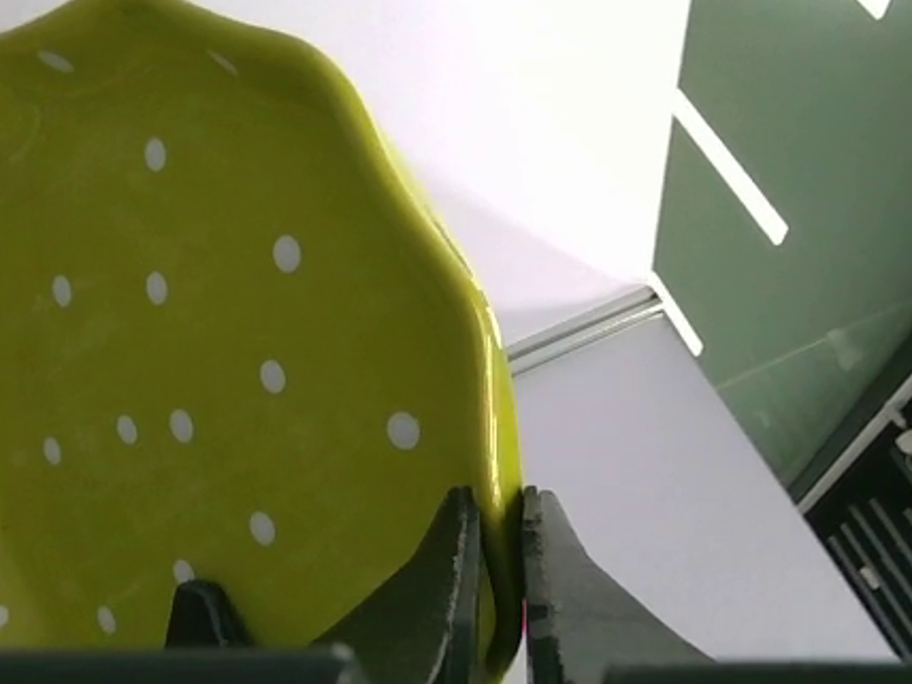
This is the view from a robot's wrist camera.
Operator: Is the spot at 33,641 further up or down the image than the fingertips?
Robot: In the image, the spot at 33,641 appears further down.
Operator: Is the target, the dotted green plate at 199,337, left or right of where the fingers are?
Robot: The answer is left.
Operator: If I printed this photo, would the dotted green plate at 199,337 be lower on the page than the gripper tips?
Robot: No.
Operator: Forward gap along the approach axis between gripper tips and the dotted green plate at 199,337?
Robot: Around 1.9 inches to go.
